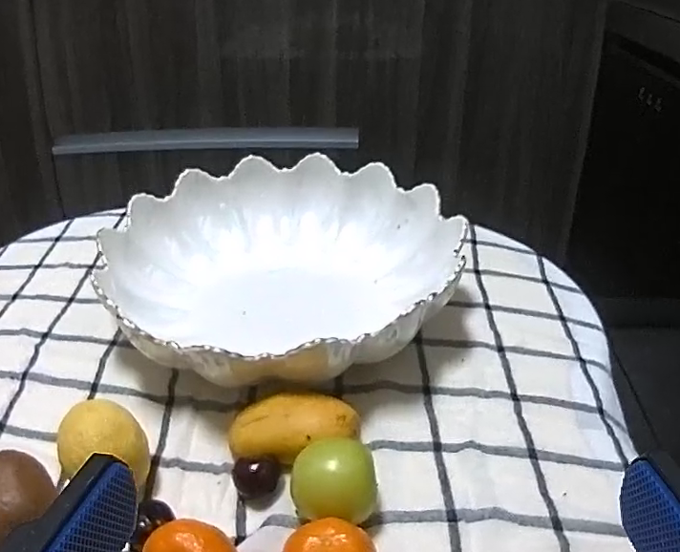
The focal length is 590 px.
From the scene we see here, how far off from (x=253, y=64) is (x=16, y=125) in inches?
19.29

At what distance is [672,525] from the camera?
7.8 cm

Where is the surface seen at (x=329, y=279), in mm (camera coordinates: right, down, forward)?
(-9, 3, 501)

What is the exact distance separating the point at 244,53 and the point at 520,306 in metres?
0.68

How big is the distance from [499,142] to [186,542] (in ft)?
2.97

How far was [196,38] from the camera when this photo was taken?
91.9cm

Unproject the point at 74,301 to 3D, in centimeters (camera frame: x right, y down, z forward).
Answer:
(-23.5, 2.1, 48.2)

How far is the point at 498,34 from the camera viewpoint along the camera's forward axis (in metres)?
0.89

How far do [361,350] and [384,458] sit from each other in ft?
0.22

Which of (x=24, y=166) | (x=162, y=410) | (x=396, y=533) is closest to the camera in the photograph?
(x=396, y=533)

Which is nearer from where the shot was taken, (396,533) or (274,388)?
(396,533)

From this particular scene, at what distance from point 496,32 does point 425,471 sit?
790 millimetres

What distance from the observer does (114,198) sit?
108.0cm

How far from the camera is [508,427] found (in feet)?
1.19

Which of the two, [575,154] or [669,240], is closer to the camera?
[669,240]

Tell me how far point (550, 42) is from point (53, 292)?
0.84 m

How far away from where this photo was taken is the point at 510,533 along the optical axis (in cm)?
29.1

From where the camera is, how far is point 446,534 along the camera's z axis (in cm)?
29.3

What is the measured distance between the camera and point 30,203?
1.09 m

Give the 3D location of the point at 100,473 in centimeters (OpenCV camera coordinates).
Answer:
(-4.4, 3.6, 9.8)

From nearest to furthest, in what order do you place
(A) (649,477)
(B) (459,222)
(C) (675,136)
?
(A) (649,477) < (B) (459,222) < (C) (675,136)

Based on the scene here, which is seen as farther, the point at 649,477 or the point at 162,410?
the point at 162,410

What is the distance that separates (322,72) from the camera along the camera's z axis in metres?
0.95
